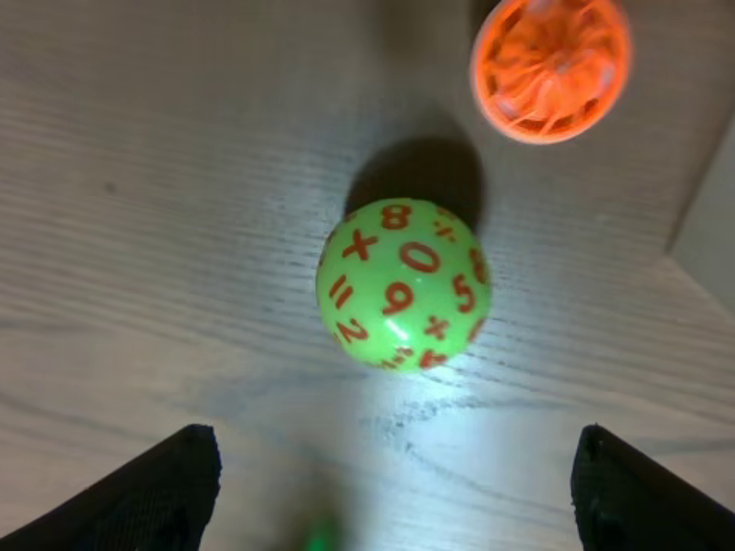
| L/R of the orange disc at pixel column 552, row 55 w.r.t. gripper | right |
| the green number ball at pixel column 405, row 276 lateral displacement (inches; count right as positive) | +0.3 |
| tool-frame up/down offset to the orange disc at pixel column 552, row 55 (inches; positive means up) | +2.6 |
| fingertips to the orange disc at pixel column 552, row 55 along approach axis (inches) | 4.1 |
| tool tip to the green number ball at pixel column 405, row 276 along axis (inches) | 2.9 |
